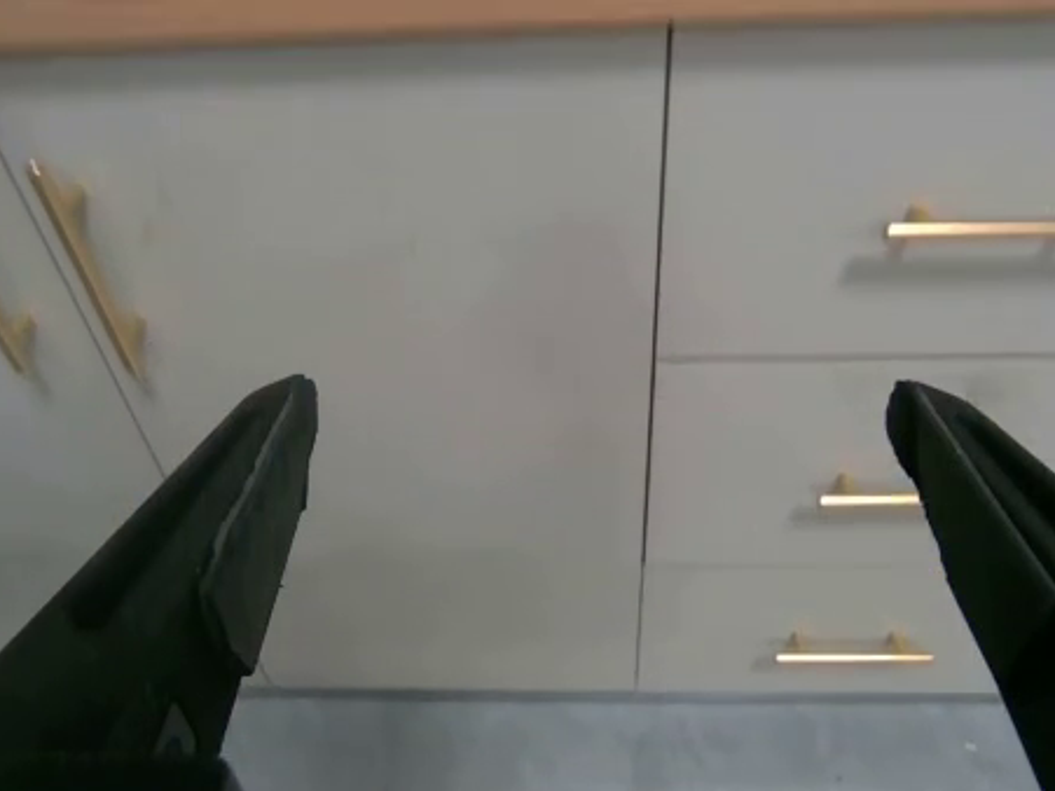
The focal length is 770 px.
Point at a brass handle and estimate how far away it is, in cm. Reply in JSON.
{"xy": [64, 200], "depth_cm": 45.5}
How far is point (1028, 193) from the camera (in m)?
0.445
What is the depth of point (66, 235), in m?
0.459
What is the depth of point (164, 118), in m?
0.426
